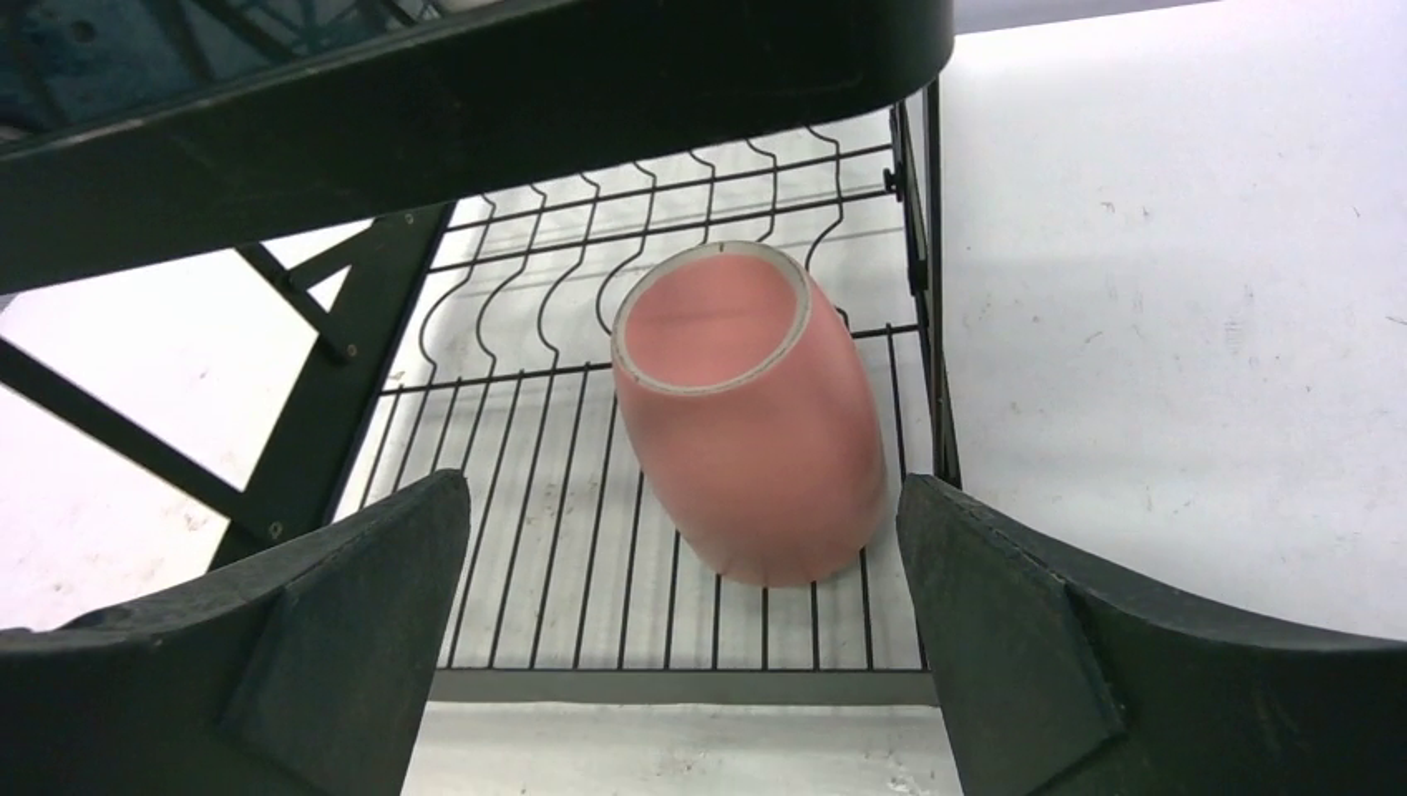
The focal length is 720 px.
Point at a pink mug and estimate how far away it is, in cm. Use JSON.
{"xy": [745, 397], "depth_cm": 18.6}
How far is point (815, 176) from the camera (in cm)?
41.6
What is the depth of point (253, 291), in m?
0.515
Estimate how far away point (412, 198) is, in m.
0.083
